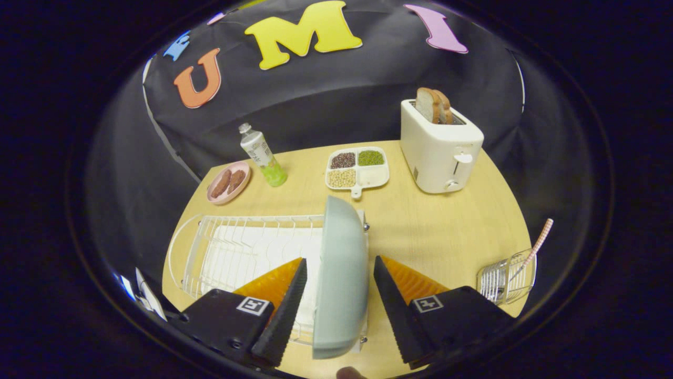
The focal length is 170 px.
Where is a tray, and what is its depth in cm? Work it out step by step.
Position in the image: (358, 168)
Opposite edges: (324, 176), (388, 170)
Size in the image = √((388 − 324)² + (176 − 170)²) = 64 px
Real size ≈ 17.2 cm
Depth = focal length × real size ÷ size in the image = 170 × 17.2 ÷ 64 = 45.7 cm
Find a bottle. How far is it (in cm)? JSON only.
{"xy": [262, 156], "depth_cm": 37.9}
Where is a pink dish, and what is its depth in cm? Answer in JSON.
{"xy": [228, 181], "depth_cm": 52.3}
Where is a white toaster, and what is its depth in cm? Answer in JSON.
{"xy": [438, 150], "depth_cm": 26.3}
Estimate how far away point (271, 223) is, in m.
0.377
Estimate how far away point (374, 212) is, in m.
0.362
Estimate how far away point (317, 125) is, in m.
0.574
